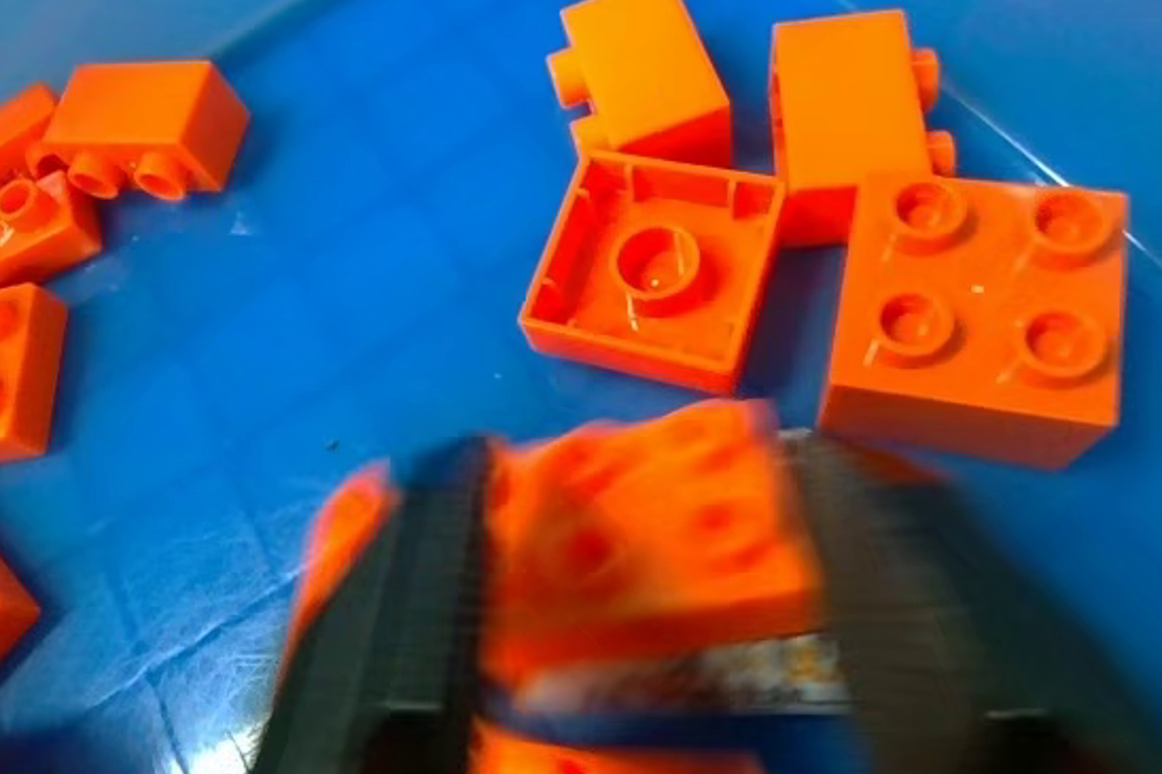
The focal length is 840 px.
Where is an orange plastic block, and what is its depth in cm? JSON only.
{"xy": [980, 317], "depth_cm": 10.5}
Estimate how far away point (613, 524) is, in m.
0.102
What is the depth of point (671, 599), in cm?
9.5
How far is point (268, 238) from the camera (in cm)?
15.9
